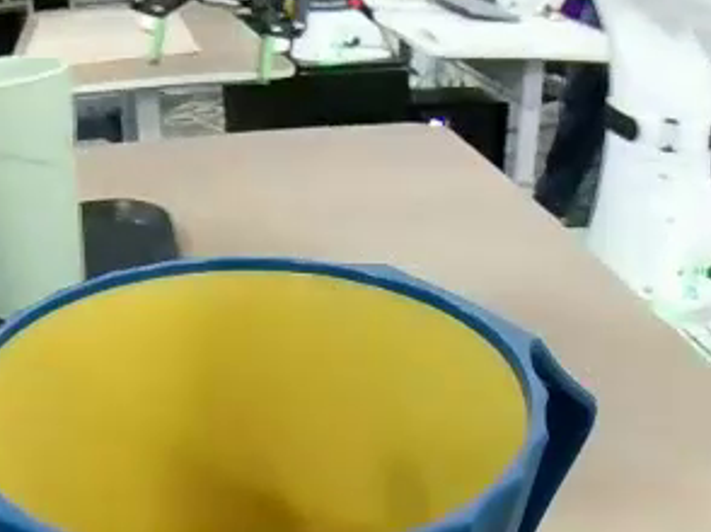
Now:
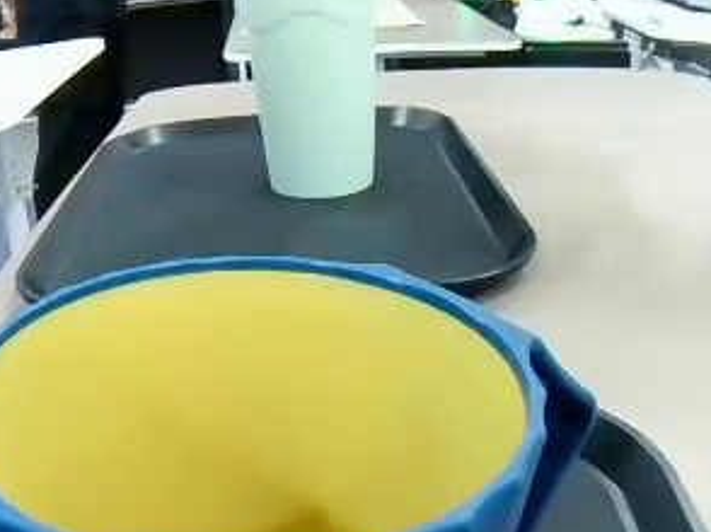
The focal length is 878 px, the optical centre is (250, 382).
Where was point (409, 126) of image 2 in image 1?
[129, 221]
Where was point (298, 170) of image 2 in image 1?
[10, 296]
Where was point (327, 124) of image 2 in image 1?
[33, 254]
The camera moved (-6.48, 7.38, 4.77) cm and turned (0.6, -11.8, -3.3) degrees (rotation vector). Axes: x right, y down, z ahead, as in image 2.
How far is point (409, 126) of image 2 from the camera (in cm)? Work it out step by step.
In image 1: (129, 221)
Lens distortion: too large to triangulate
Depth ≈ 64.1 cm
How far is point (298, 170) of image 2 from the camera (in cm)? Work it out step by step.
In image 1: (10, 296)
Lens distortion: small
Without the rotation = (10, 296) rotated by (-0.6, 11.8, 3.3) degrees = (201, 300)
Shift in y = 300 − 170 = 130 px
Pixels from centre = 300 − 382 = -82 px
Depth = (focal length × move down − pixels from centre × move ahead) ÷ shift = (878 × 7.38 − (-82) × 4.77) ÷ 130 = (6479.64 − (-391.14)) ÷ 130 = 6870.78 ÷ 130 = 52.9 cm
